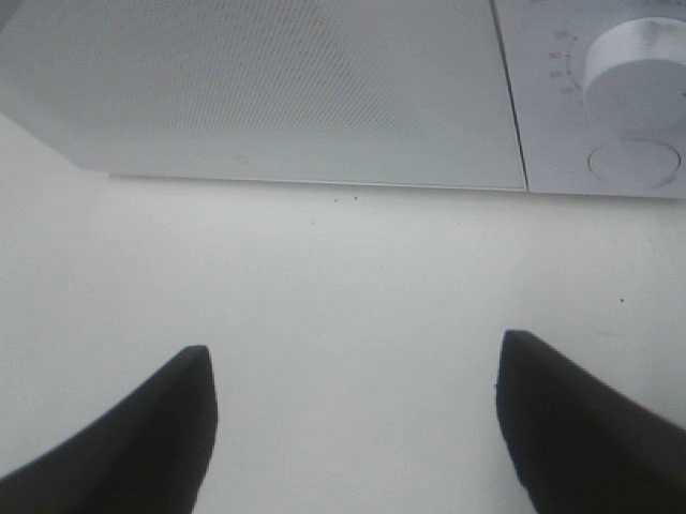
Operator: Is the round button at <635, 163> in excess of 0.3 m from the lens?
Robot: no
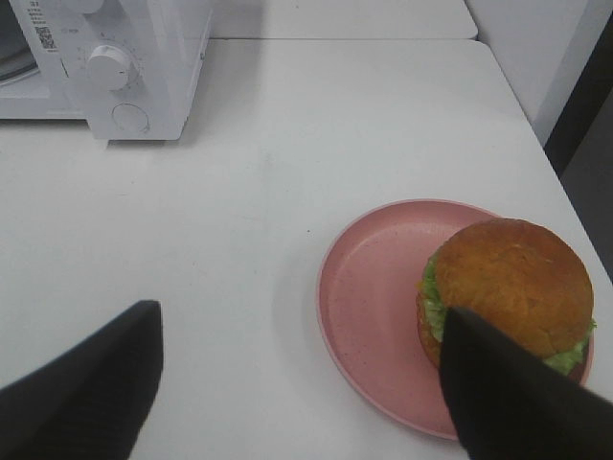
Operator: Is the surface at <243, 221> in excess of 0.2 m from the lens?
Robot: yes
